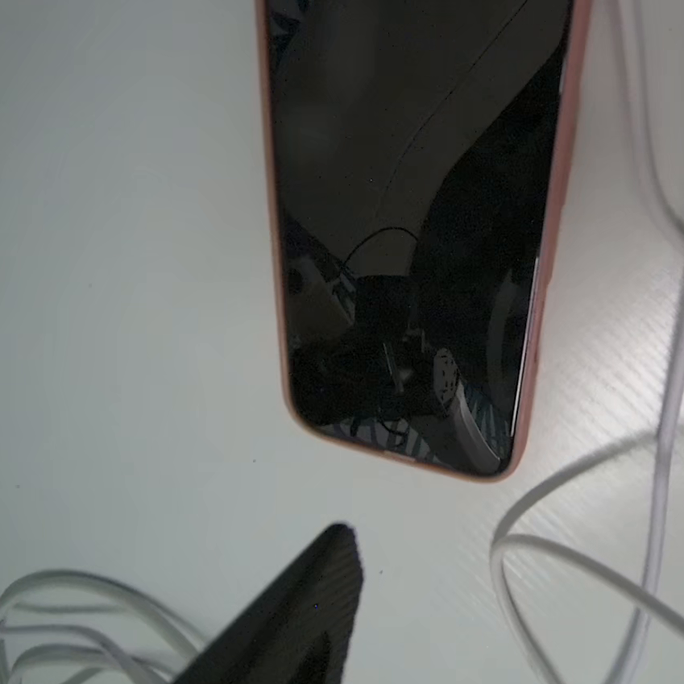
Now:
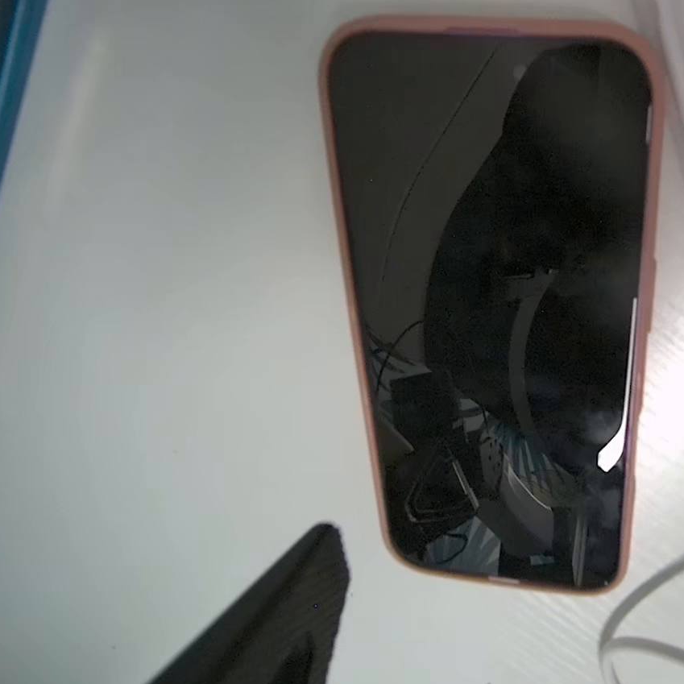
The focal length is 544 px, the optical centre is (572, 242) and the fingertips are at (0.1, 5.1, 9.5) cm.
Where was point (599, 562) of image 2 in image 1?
[494, 450]
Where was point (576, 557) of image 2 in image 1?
[473, 445]
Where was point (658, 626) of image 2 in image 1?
[552, 526]
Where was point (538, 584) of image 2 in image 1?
[434, 465]
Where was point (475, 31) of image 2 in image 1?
out of view
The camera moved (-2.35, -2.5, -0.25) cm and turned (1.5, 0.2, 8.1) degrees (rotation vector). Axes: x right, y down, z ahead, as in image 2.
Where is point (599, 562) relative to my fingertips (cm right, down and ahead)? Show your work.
In image 1: (494, 450)
Lens distortion: small, but non-square pixels can throw off triangulation
Depth by eye ≈ 16.3 cm
Right of the camera ≈ 0.8 cm
Down from the camera ≈ 9.0 cm
From the fingertips = (right, down, depth) - fingertips = (0.8, 9.0, 16.3) - (0.1, 5.1, 9.5) = (0.7, 3.9, 6.8) cm
Between the fingers? no
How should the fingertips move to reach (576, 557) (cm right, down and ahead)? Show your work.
In image 1: (473, 445)
Lens distortion: small, but non-square pixels can throw off triangulation
Depth by eye ≈ 16.3 cm
Right of the camera ≈ 0.1 cm
Down from the camera ≈ 8.8 cm
From the fingertips = (right, down, depth) - fingertips = (0.1, 8.8, 16.3) - (0.1, 5.1, 9.5) = (0.0, 3.7, 6.8) cm
Between the fingers? no
